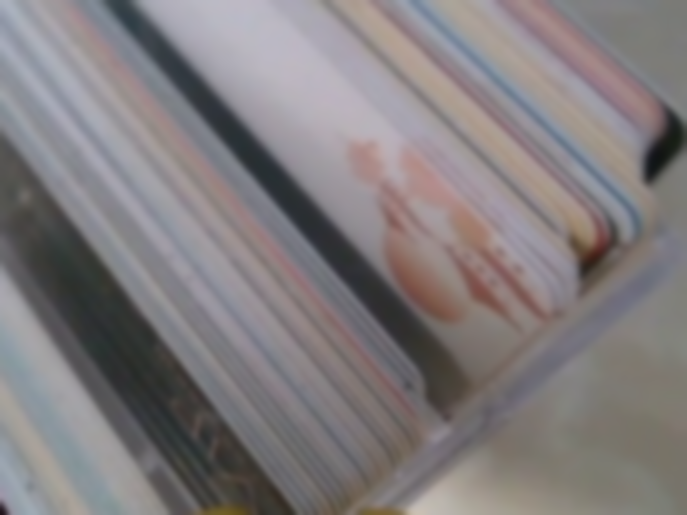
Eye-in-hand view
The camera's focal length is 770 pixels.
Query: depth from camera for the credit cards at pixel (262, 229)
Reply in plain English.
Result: About 9.3 cm.
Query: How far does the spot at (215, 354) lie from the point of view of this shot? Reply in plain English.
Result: Roughly 9.1 cm.
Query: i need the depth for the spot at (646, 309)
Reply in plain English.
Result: It's about 14.5 cm away.
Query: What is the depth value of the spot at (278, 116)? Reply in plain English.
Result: It's 9.2 cm away.
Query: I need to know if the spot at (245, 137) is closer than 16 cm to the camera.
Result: Yes
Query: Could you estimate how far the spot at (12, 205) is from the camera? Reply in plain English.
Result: The depth is 10.0 cm.
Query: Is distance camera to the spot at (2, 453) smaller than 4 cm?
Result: No
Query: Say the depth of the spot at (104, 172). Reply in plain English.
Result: Close to 9.6 cm.
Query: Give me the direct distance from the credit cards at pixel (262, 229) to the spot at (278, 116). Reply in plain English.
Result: roughly 1.4 cm
